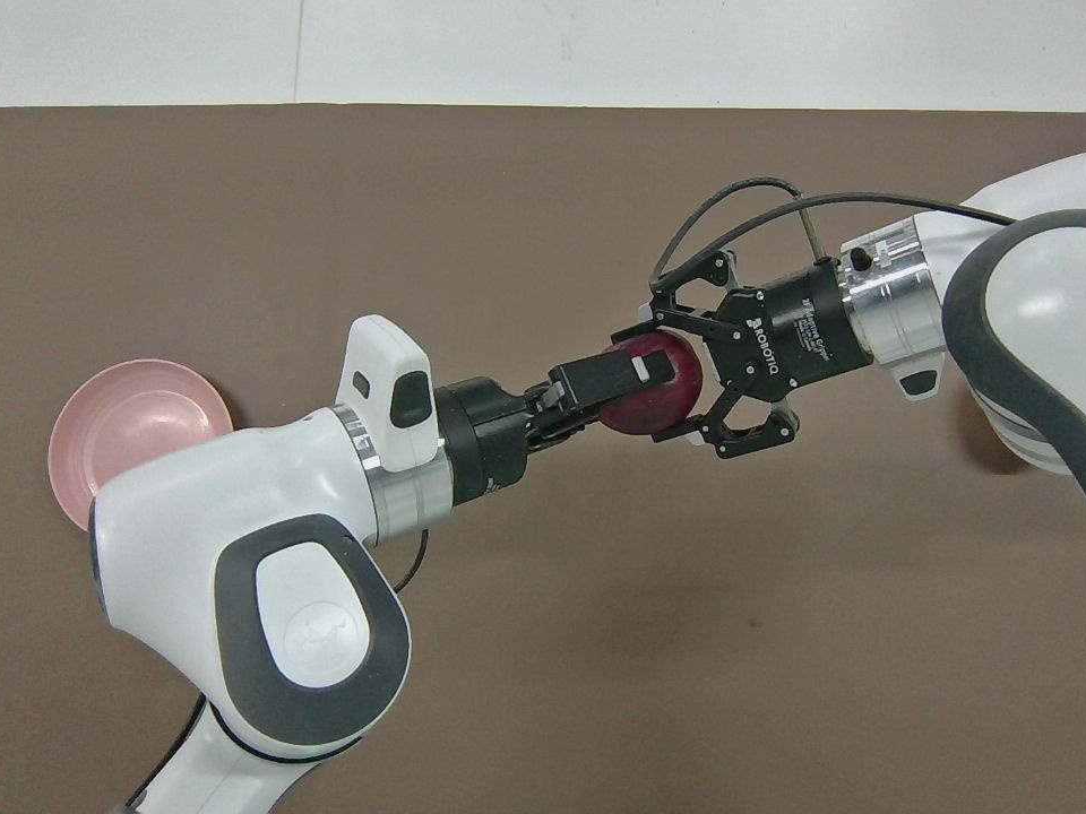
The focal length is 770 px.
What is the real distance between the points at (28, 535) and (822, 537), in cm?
87.3
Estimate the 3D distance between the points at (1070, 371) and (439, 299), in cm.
70.1
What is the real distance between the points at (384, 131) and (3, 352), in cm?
50.1
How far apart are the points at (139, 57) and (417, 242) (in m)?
0.421
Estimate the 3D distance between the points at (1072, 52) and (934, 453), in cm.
53.6
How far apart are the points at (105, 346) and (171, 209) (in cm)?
17.5
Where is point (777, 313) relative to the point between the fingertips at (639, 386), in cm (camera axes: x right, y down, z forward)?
8.8, -4.5, -8.7
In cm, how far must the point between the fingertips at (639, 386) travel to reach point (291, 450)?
26.1
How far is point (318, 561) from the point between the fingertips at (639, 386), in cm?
27.9
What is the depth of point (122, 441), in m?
0.858
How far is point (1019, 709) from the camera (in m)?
0.845
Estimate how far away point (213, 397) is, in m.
0.859
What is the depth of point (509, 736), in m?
0.829
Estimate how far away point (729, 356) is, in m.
0.546
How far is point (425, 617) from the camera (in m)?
0.848
